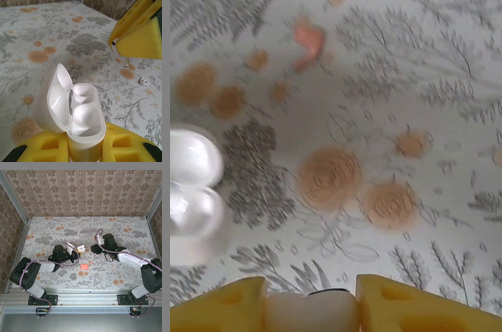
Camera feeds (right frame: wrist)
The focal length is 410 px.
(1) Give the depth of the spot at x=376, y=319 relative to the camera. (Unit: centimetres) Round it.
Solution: ~7 cm
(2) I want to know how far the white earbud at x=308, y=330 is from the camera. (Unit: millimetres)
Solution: ~82 mm
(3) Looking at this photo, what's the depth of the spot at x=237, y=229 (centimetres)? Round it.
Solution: ~26 cm
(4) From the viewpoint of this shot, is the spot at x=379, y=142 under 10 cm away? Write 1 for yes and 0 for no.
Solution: 0
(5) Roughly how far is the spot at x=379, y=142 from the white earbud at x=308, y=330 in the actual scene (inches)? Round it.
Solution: ~7 in
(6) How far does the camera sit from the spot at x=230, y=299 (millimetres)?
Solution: ~81 mm
